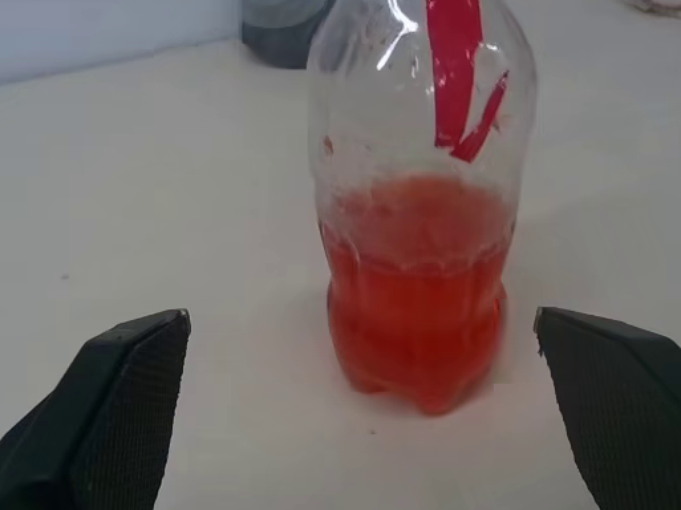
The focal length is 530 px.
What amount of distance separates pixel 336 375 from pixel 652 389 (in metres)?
0.14

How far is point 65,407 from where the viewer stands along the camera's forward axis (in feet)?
0.21

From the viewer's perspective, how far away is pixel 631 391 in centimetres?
7.5

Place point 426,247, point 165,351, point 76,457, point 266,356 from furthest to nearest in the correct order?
point 266,356, point 426,247, point 165,351, point 76,457

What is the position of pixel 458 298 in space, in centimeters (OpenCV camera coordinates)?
(3.3, 1.2, 15.0)

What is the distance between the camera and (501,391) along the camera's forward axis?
7.24 inches

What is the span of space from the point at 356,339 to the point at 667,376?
4.08 inches

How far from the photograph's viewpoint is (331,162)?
0.14 metres

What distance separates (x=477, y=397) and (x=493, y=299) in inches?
1.58

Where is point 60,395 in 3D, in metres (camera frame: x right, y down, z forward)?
(-0.037, 0.018, 0.066)

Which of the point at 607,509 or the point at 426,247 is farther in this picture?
the point at 426,247

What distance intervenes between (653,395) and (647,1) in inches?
22.97

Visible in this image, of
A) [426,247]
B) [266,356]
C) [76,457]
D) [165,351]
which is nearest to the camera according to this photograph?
[76,457]

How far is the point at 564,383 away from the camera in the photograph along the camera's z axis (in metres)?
0.09

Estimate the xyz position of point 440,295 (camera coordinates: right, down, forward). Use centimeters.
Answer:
(2.8, 1.2, 14.8)

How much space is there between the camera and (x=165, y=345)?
88mm

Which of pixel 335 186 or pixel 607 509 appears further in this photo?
pixel 335 186

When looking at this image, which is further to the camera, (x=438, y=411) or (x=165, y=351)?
(x=438, y=411)

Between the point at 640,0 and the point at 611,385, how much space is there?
587 millimetres

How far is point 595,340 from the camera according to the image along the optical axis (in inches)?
3.33

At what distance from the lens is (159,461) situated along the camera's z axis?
0.271 ft

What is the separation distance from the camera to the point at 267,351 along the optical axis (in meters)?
0.21
